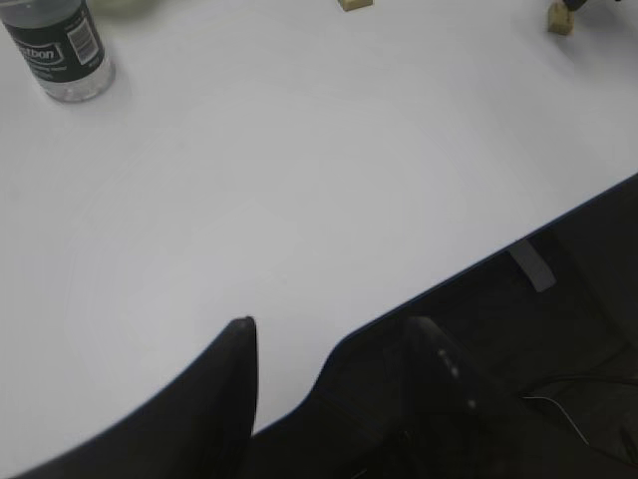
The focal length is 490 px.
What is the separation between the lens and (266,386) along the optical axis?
314 millimetres

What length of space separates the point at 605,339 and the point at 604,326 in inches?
1.15

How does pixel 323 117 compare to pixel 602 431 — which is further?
pixel 602 431

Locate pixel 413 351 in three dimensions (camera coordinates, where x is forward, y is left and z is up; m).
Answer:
(0.107, -0.021, -0.028)

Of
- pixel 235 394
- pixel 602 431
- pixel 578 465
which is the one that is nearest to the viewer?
pixel 578 465

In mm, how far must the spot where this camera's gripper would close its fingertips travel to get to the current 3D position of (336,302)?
225

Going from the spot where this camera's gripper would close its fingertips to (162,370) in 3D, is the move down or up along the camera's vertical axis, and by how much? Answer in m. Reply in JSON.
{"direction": "down", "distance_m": 0.063}

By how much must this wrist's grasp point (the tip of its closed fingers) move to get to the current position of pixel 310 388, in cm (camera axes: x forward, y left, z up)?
(19.5, 0.7, -7.5)

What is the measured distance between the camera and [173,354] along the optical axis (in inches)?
12.54

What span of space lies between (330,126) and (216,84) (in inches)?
4.18

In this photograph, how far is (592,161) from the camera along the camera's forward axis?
0.421m

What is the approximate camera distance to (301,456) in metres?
0.905

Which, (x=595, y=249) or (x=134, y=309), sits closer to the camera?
(x=134, y=309)

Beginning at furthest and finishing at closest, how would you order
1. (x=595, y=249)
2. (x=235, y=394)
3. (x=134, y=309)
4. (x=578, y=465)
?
(x=595, y=249)
(x=134, y=309)
(x=235, y=394)
(x=578, y=465)

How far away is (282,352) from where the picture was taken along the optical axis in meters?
0.325

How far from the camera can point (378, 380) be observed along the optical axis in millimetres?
985

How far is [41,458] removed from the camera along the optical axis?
285 millimetres

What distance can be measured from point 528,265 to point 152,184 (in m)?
0.974

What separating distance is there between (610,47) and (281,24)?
32.5 cm

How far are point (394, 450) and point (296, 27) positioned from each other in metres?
0.753

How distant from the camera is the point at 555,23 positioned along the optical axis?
483mm

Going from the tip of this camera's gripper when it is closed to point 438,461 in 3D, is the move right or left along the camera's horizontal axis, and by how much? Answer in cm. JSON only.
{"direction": "right", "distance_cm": 2.0}

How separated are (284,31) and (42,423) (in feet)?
1.209

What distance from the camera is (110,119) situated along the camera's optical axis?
1.315 ft

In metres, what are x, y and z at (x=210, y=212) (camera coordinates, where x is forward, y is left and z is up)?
(0.369, 0.081, 0.007)

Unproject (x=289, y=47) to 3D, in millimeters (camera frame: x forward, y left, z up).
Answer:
(455, 26, 161)

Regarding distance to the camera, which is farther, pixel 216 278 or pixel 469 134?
pixel 469 134
